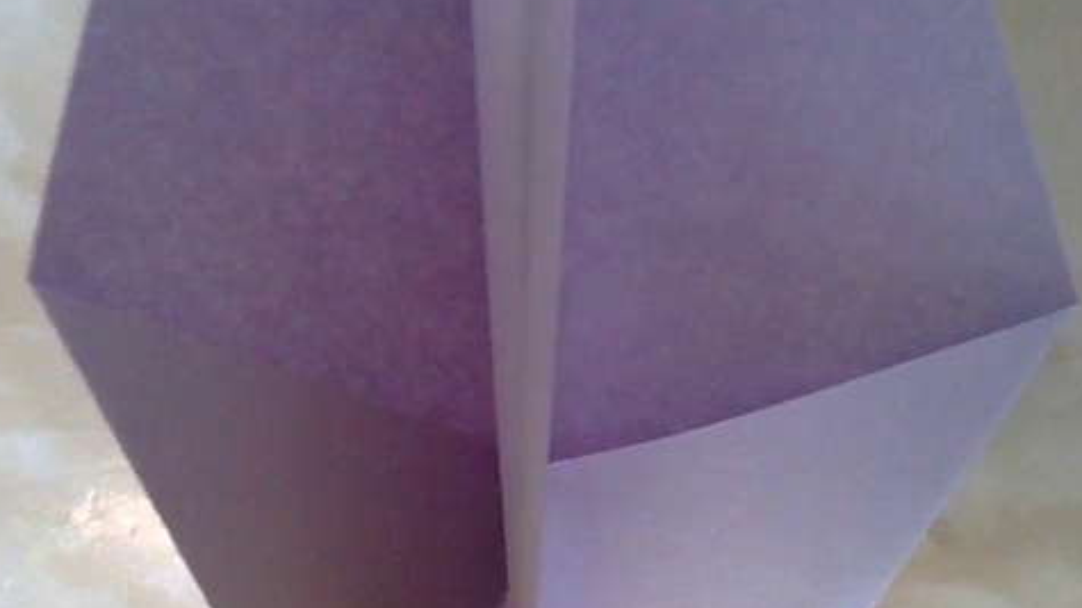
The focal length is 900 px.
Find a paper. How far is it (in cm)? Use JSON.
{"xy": [588, 256], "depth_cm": 9.0}
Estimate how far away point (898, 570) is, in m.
0.110
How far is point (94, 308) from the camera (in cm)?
8.7
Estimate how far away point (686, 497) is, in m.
0.100
